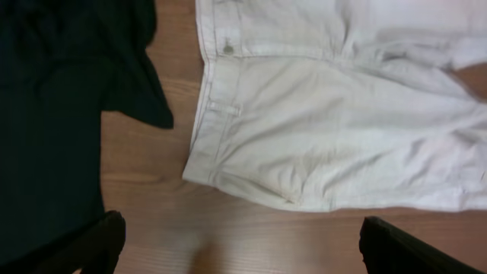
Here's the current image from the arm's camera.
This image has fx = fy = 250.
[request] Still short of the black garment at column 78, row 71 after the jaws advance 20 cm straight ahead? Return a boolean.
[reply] true
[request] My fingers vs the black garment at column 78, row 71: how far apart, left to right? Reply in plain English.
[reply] Relative to the jaws, the side-to-side position of the black garment at column 78, row 71 is 25.2 cm left.
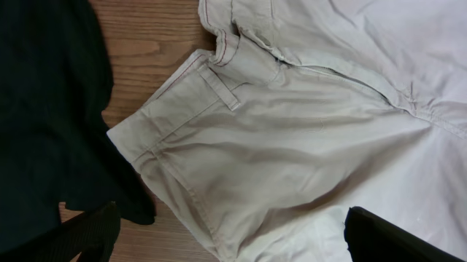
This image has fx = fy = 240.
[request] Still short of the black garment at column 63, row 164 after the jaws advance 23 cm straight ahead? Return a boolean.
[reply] false
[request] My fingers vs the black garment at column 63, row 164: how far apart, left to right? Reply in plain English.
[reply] Relative to the jaws, the side-to-side position of the black garment at column 63, row 164 is 19.0 cm left.
